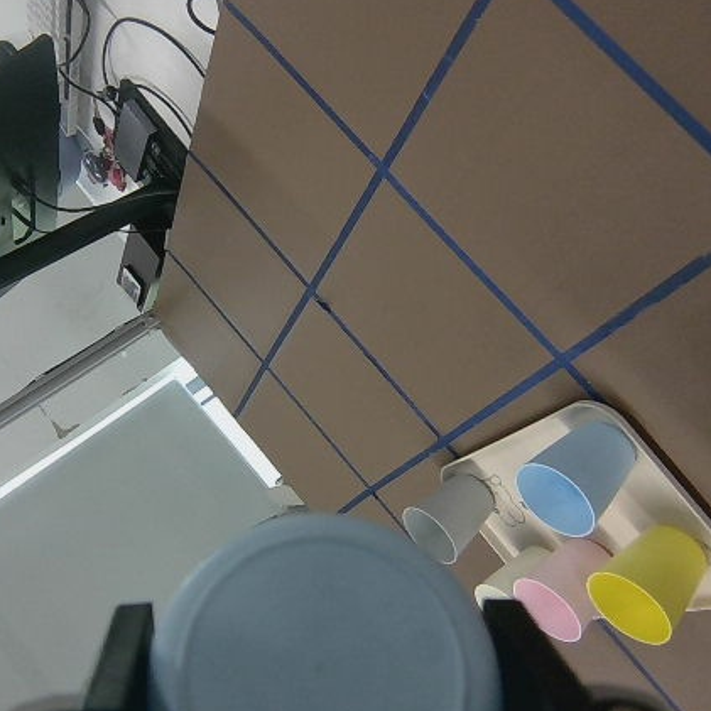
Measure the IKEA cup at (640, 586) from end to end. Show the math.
Physical size ≈ 10.3 cm
Edge pixels: (617, 628), (675, 527)
Size in pixels = √((675 - 617)² + (628 - 527)²) = 116 px
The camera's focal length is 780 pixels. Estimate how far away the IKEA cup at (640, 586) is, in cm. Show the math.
Distance = focal length · physical size / size in pixels = 780 · 10.3 / 116 = 69.3 cm
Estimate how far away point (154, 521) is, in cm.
245.3
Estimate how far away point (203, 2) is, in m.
0.891
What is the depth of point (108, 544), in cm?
239.5
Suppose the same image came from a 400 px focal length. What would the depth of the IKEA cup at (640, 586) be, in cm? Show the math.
Distance = focal length · physical size / size in pixels = 400 · 10.3 / 116 = 35.5 cm
